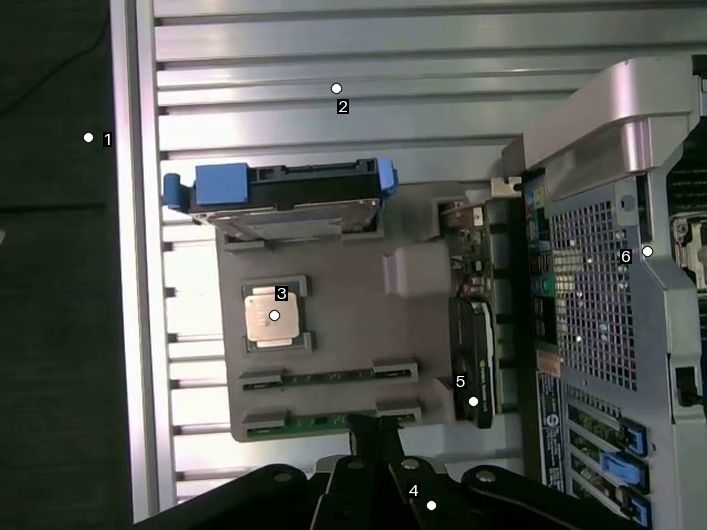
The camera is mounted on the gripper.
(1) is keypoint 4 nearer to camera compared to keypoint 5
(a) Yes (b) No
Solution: a
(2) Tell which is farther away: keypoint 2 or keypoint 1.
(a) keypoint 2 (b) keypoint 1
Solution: b
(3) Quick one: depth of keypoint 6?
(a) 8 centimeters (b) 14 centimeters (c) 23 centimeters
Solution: c
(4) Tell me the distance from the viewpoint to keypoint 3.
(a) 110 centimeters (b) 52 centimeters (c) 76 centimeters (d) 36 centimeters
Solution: d
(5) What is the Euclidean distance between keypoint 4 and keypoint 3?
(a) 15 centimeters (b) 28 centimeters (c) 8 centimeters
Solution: b
